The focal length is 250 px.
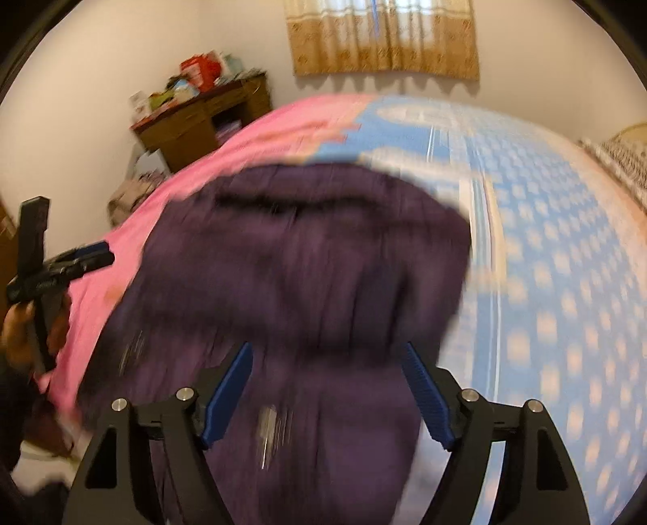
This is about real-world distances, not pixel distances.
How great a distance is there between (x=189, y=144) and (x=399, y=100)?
4.360 feet

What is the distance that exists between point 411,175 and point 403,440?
408 millimetres

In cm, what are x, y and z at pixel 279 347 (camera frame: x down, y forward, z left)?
(6.5, 22.8, 4.4)

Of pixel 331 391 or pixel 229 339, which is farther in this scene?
pixel 229 339

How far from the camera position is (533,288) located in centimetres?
22.8

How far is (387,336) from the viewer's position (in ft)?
0.70

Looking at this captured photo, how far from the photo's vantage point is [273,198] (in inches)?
14.02

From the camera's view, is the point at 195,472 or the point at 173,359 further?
the point at 173,359

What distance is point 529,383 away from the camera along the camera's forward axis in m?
0.17

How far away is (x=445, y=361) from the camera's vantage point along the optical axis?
20.7 cm

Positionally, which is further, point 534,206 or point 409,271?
point 534,206

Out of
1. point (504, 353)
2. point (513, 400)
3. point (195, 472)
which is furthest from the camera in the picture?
point (504, 353)

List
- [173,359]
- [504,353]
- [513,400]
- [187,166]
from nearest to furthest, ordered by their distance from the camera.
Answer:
1. [513,400]
2. [504,353]
3. [173,359]
4. [187,166]

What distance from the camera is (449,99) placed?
132.3 centimetres

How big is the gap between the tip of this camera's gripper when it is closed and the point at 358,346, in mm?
92

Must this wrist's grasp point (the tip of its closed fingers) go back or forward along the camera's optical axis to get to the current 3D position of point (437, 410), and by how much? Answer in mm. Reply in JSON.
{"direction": "back", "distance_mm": 58}

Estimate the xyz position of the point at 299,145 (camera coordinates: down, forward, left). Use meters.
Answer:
(-0.336, 0.564, 0.068)

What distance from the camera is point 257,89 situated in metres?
1.64

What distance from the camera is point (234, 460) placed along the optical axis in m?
0.16

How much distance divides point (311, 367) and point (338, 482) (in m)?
0.11

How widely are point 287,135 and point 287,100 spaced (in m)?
1.73

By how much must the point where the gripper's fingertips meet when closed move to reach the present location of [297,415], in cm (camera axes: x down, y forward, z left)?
(7.6, 5.4, 2.5)

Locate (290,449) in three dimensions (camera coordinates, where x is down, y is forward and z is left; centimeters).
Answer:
(13.6, 16.4, 2.9)

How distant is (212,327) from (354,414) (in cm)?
17.3

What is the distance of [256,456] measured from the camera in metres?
0.16

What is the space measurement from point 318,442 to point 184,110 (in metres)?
1.83

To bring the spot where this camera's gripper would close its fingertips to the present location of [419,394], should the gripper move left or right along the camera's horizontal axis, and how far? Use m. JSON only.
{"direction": "right", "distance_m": 0.037}
